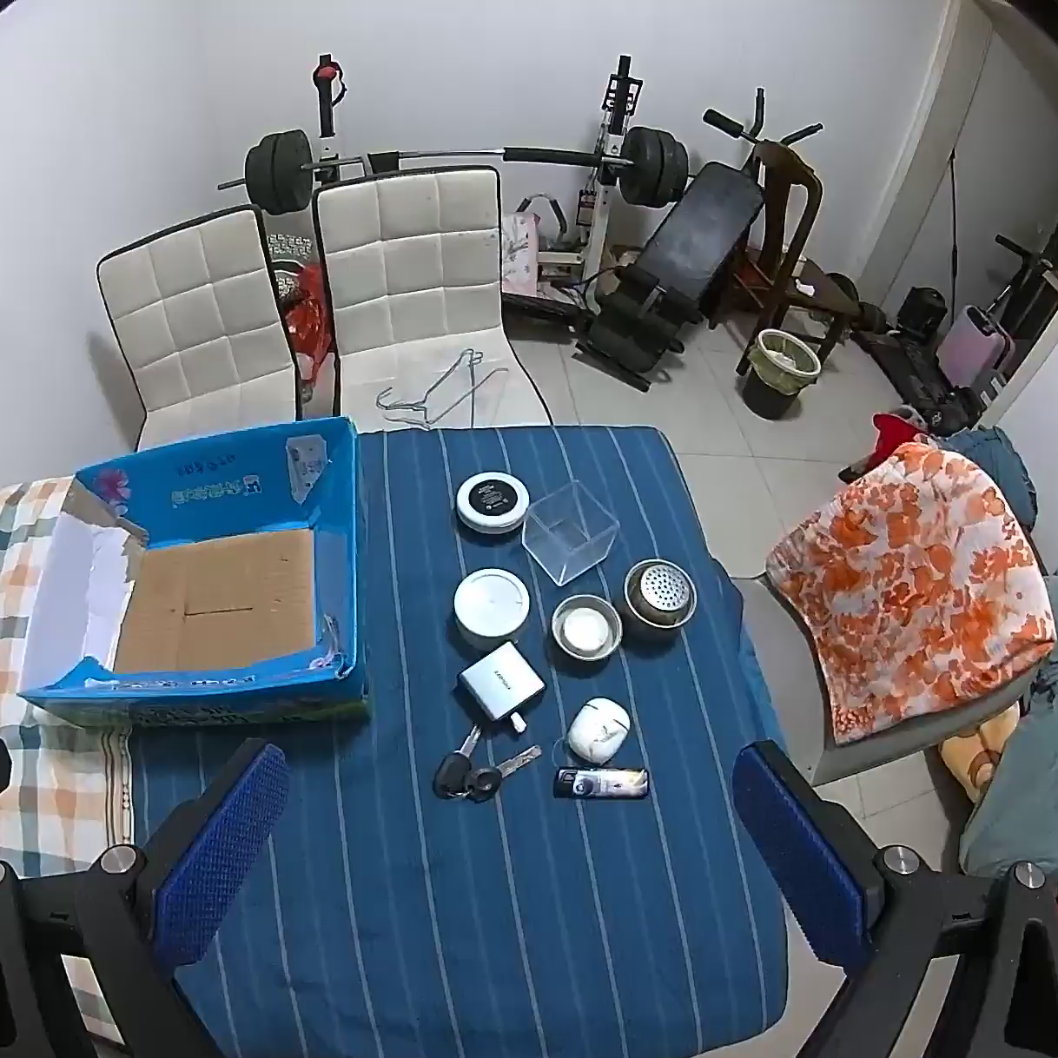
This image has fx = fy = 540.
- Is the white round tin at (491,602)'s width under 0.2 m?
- Yes.
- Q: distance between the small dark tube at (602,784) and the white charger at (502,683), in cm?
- 12.1 cm.
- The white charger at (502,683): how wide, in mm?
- 56 mm.
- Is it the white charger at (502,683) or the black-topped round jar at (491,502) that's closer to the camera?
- The white charger.
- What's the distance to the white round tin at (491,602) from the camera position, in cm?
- 46.9 cm.
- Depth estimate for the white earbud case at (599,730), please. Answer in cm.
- 43.4 cm.
